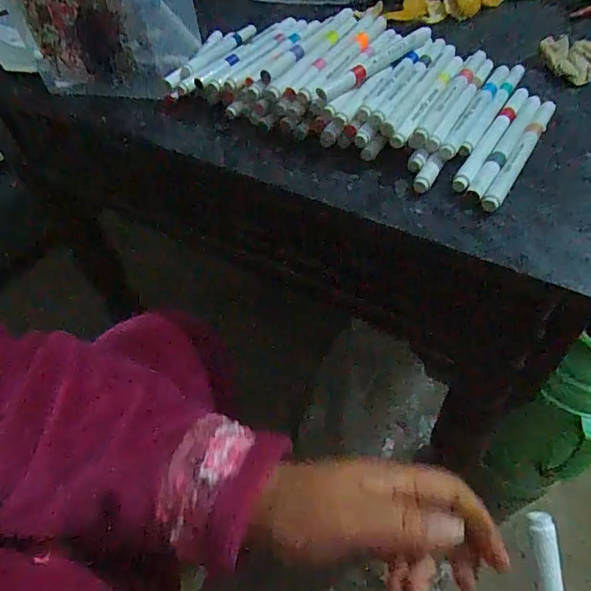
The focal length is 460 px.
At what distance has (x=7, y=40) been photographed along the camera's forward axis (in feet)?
1.78

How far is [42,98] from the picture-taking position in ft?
1.59

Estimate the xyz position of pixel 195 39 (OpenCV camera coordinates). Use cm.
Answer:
(-10.1, -26.2, 46.0)

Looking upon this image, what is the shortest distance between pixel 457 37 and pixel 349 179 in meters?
0.33

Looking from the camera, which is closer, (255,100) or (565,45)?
(255,100)

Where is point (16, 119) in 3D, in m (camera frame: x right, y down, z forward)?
(-0.334, -0.213, 0.551)

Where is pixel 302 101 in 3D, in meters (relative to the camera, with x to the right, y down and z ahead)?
(0.006, -0.148, 0.342)

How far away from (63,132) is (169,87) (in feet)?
0.55

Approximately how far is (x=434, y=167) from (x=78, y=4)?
31.9 centimetres

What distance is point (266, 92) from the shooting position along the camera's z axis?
1.152ft

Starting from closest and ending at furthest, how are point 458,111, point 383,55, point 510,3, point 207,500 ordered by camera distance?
1. point 207,500
2. point 458,111
3. point 383,55
4. point 510,3

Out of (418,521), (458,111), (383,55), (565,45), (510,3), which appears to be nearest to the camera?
(418,521)

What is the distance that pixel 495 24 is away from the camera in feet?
1.73

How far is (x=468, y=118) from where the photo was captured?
33.5 centimetres

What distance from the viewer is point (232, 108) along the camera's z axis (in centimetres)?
38.9

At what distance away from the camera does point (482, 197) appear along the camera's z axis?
0.973 ft

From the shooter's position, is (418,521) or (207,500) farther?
(207,500)

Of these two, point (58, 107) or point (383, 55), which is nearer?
point (383, 55)

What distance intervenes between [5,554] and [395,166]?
0.35m

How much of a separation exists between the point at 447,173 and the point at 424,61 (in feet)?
0.41

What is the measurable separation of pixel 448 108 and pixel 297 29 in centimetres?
18.1

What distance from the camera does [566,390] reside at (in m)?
0.51

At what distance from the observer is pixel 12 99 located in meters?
0.52
